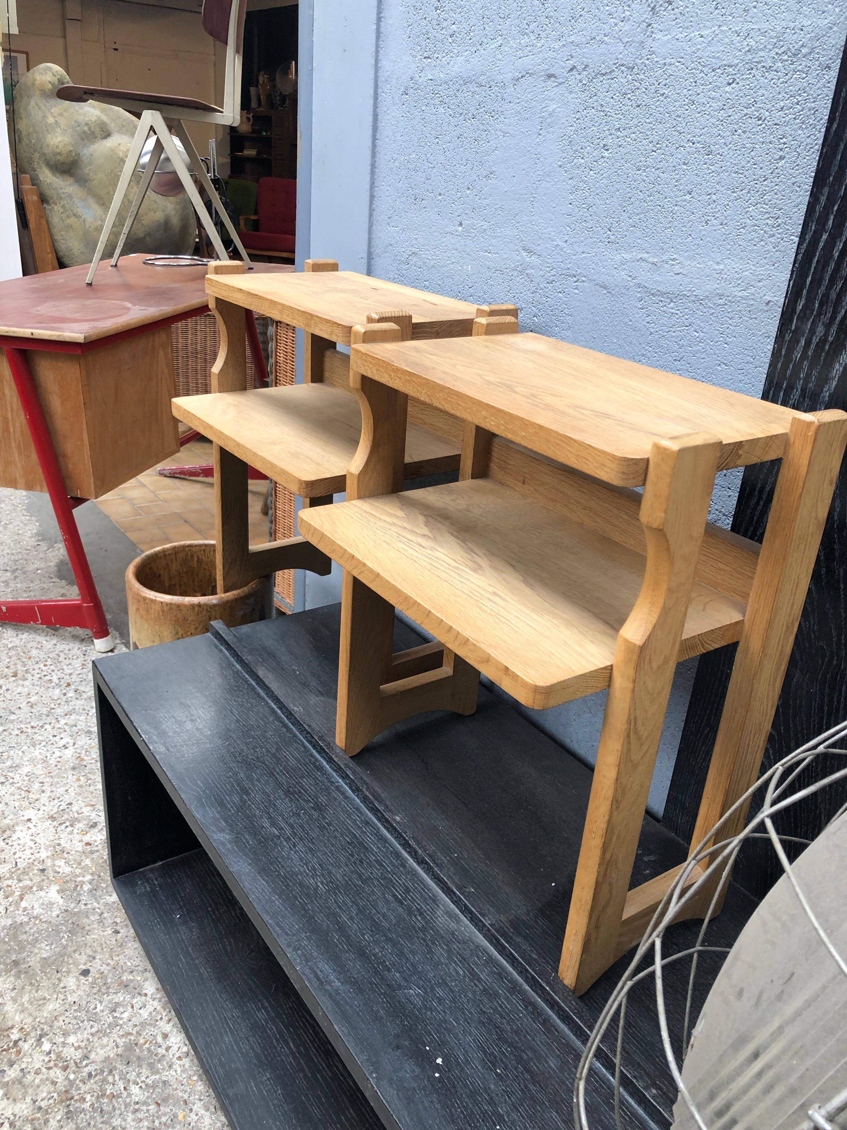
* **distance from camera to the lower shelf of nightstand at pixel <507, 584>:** 1341 millimeters
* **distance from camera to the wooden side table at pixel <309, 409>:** 1868 millimeters
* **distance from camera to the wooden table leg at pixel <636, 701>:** 1205 millimeters
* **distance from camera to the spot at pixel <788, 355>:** 1375 millimeters
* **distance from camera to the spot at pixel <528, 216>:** 1723 millimeters
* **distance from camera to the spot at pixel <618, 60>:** 1532 millimeters
